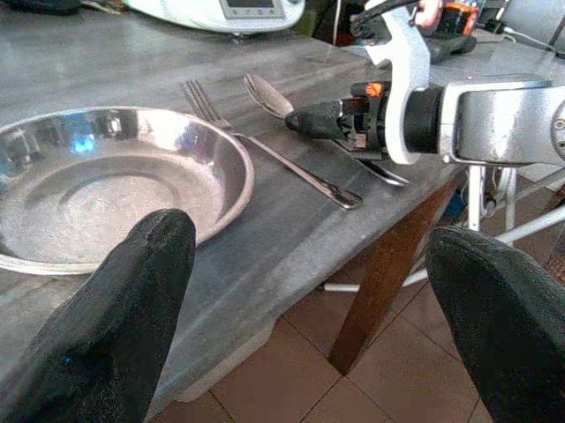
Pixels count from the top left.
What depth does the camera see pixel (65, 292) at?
The depth is 6.4 in.
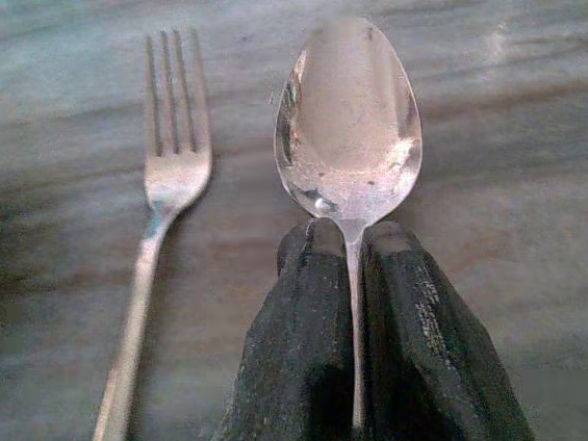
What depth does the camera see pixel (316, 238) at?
The depth is 3.6 in.
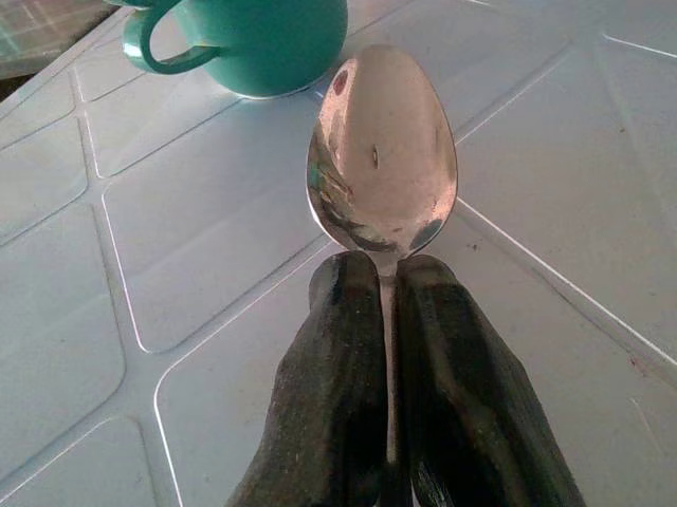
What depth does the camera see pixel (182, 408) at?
The depth is 4.2 in.
